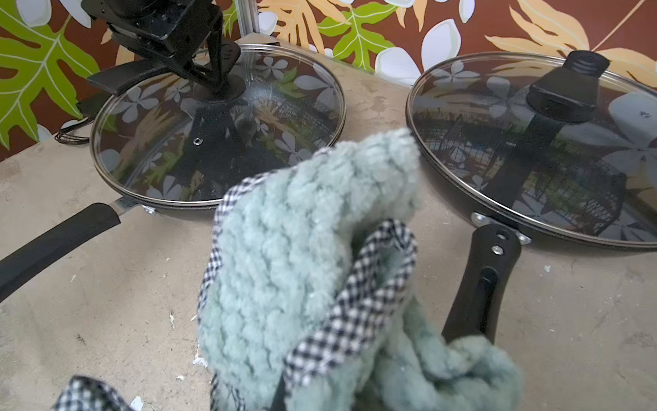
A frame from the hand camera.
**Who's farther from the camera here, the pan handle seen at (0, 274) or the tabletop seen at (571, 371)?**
the tabletop

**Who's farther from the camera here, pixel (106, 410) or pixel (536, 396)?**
pixel (536, 396)

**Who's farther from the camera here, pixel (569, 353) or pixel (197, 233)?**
pixel (197, 233)

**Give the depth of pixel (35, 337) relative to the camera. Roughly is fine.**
11 inches

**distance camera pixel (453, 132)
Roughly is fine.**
14 inches

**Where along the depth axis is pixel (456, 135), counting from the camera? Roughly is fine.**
13 inches

